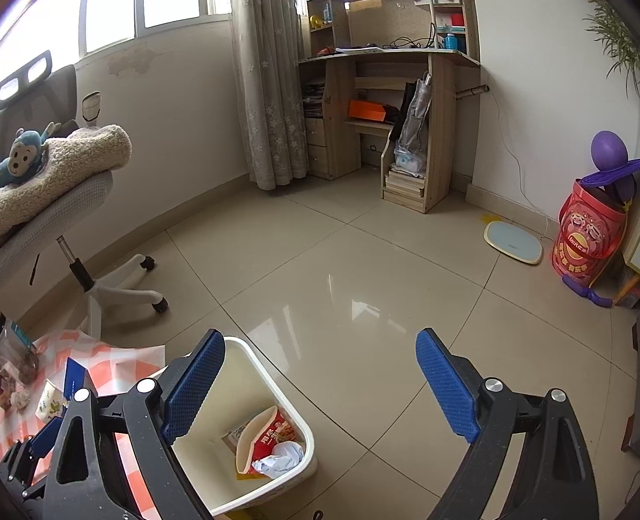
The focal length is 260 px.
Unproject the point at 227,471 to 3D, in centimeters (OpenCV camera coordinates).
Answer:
(-18.8, 42.2, 36.4)

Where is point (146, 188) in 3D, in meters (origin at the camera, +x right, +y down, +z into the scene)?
(-0.886, -0.367, 1.075)

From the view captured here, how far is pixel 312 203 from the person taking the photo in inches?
48.53

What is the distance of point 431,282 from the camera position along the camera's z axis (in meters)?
0.759

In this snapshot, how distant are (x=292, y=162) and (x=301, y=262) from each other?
2.266ft

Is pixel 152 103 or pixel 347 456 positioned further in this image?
pixel 152 103

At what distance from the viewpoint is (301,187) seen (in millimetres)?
1398

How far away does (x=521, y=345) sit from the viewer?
0.524 meters

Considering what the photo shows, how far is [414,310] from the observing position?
687 mm

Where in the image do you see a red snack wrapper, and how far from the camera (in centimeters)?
(271, 438), 38.2 centimeters

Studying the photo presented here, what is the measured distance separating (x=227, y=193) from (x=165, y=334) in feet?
3.111

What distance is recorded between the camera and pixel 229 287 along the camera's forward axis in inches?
32.69

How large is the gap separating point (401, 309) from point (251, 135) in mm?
1037

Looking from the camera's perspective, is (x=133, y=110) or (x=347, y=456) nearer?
(x=347, y=456)

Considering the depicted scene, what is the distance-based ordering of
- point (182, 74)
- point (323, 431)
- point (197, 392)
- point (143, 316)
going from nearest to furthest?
point (197, 392) → point (323, 431) → point (143, 316) → point (182, 74)

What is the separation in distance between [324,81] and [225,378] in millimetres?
1426

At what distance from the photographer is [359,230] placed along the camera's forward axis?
101.9 centimetres

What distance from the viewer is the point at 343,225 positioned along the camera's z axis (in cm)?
105.4
